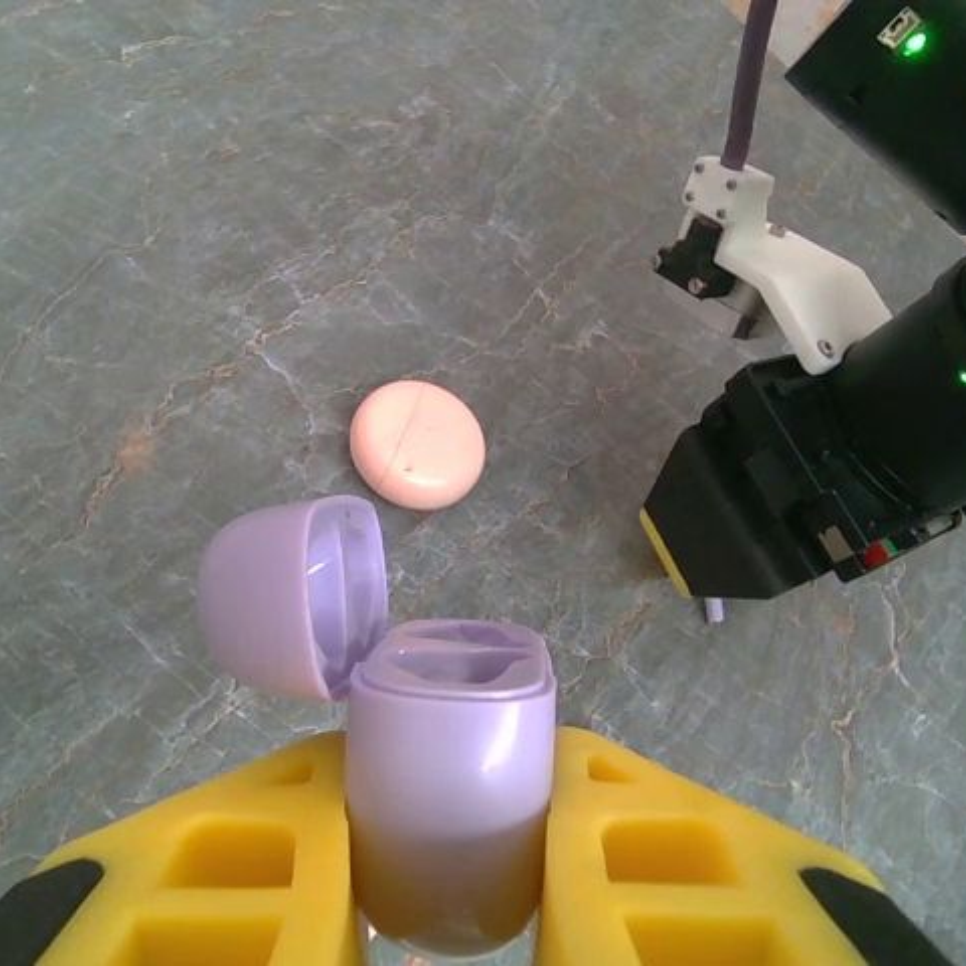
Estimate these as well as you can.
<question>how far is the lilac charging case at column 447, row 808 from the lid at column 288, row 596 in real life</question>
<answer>approximately 2.3 centimetres</answer>
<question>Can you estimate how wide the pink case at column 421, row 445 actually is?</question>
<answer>approximately 4.9 centimetres</answer>
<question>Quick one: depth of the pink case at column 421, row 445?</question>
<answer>approximately 27.5 centimetres</answer>
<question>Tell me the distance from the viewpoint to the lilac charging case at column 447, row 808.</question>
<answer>approximately 6.7 centimetres</answer>
